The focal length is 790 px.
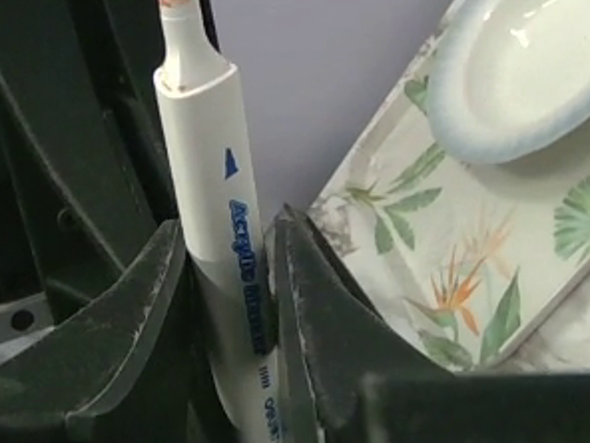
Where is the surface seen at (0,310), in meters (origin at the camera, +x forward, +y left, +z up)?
(0.207, 0.078, -0.023)

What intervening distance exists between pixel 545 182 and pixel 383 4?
31.4 cm

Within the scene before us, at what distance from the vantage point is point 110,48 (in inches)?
6.75

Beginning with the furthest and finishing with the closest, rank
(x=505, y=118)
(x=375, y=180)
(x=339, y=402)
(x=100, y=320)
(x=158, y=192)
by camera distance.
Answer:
(x=375, y=180)
(x=505, y=118)
(x=158, y=192)
(x=100, y=320)
(x=339, y=402)

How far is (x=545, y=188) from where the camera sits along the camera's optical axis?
53.4 centimetres

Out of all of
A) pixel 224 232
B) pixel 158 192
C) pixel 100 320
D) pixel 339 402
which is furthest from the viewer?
pixel 158 192

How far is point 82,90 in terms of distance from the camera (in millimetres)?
167

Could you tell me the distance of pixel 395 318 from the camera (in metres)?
0.610

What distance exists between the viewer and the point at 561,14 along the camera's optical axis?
571mm

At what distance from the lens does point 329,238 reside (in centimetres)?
74.3

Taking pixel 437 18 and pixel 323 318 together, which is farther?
pixel 437 18

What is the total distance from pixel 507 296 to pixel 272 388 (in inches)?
16.02

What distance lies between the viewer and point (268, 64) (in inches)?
30.24

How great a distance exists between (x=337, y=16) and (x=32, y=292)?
60.8 centimetres

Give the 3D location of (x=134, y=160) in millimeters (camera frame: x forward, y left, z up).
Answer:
(170, 35, 13)

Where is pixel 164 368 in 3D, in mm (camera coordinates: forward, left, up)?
(106, 17, -19)

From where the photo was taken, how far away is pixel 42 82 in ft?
0.539

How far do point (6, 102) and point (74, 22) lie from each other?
0.91 inches

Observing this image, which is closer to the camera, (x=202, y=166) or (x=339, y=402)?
(x=339, y=402)

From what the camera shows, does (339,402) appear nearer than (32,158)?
Yes

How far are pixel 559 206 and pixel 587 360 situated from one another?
0.346ft

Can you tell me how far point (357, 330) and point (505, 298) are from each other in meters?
0.452

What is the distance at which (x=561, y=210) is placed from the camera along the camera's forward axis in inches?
20.23
